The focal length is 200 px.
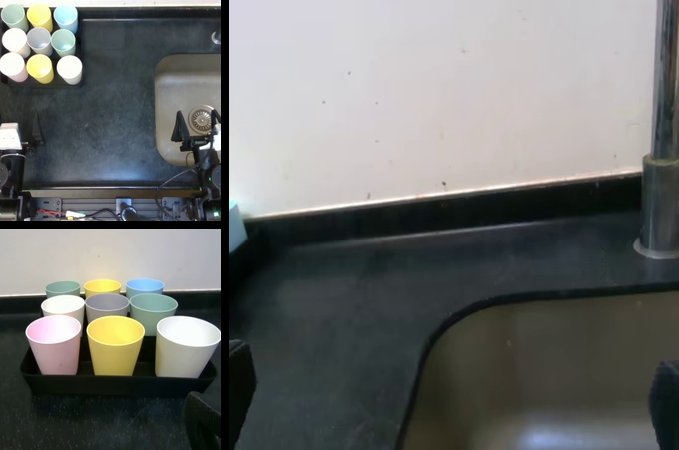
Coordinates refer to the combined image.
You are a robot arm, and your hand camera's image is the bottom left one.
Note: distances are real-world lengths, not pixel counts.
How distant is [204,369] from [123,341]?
0.113 m

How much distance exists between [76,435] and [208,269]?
17.27 inches

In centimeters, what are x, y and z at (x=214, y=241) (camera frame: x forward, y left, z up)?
(44.5, -20.9, 20.1)

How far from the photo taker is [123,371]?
260 millimetres

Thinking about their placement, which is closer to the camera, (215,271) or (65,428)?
(65,428)

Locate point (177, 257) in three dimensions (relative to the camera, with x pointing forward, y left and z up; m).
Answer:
(0.451, -0.139, 0.175)

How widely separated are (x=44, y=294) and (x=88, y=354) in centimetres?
21.8

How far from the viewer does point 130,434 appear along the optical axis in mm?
236

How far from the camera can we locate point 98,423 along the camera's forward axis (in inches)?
9.66

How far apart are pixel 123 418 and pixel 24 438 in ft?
0.401

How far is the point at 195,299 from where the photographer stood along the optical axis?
490 millimetres

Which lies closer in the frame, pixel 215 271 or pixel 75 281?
pixel 75 281

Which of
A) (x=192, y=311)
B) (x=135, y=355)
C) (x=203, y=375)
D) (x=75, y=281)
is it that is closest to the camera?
(x=135, y=355)

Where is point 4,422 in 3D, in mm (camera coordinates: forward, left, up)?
(234, 134, -106)

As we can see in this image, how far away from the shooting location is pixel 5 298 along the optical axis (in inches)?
17.51

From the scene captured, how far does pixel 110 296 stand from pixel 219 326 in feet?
0.823

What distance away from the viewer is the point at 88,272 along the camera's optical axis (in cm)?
44.5

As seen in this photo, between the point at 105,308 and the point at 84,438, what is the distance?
0.218m

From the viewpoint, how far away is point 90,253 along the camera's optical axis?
426mm

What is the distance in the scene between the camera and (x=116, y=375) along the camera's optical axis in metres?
0.254

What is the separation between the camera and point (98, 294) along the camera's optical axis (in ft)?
1.171

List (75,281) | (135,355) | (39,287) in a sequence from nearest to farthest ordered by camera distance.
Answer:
1. (135,355)
2. (75,281)
3. (39,287)

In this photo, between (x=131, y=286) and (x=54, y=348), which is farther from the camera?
(x=131, y=286)
